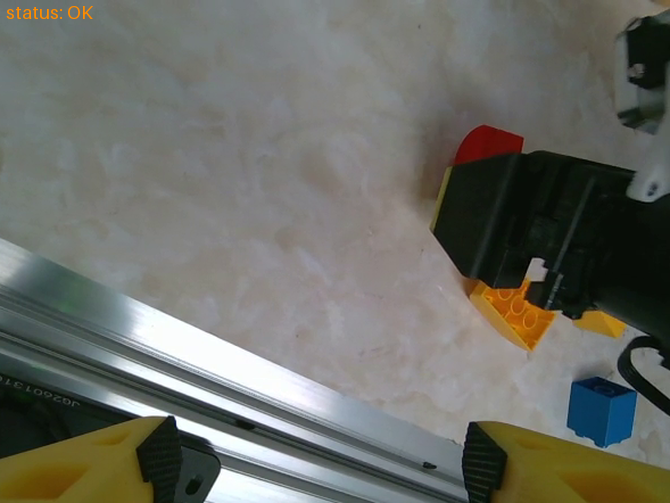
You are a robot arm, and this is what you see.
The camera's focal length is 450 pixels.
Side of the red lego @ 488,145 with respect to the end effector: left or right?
right
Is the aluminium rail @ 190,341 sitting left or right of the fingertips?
left
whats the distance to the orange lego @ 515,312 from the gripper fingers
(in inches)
8.9
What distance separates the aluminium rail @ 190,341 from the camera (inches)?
8.9
